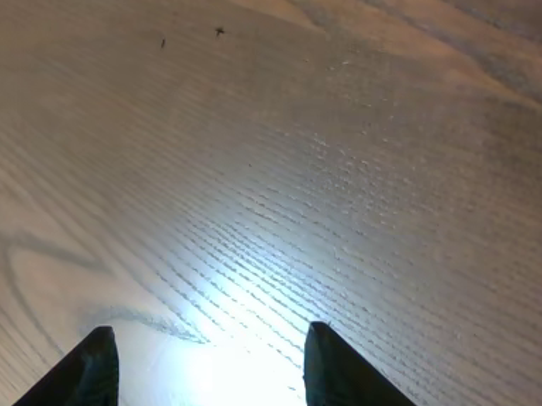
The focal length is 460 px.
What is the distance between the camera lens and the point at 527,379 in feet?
0.69

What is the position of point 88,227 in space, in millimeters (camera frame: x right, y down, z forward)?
(-121, 16, 291)

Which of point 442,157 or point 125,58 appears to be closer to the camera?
point 442,157

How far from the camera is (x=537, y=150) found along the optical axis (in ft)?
0.68

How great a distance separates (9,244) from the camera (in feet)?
1.04

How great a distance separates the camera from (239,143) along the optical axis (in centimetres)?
25.4

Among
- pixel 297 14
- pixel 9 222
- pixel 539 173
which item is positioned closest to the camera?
pixel 539 173

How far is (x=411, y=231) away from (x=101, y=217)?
18.6 centimetres

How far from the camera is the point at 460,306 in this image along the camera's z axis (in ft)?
0.72

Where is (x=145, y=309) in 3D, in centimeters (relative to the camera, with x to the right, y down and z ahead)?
(-7.8, 6.6, 27.7)

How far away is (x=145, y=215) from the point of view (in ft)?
0.91

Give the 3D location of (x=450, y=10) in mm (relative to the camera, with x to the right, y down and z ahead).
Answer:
(80, -87, 217)

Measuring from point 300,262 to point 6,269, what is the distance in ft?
0.74

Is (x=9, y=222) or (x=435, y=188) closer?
(x=435, y=188)

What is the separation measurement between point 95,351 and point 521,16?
0.711 ft

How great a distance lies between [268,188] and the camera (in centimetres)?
24.9

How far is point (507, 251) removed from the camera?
8.36 inches

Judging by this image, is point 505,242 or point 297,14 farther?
point 297,14

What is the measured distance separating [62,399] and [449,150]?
7.81 inches

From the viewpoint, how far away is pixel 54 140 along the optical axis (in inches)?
11.84

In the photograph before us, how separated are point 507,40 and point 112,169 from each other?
221mm

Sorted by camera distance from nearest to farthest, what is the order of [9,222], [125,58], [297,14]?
[297,14], [125,58], [9,222]

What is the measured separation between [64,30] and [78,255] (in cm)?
15.5
